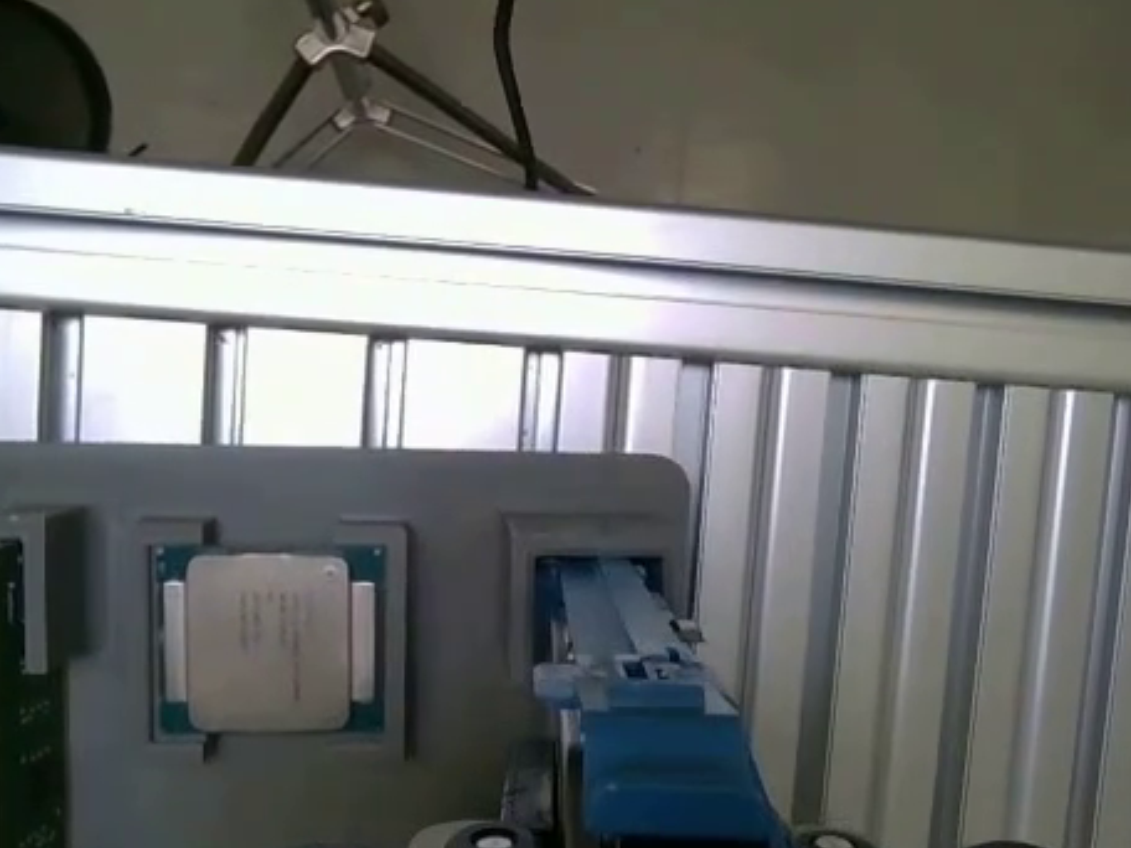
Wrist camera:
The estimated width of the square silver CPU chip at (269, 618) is 3.7 centimetres.
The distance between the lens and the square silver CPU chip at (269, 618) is 21.9 centimetres.
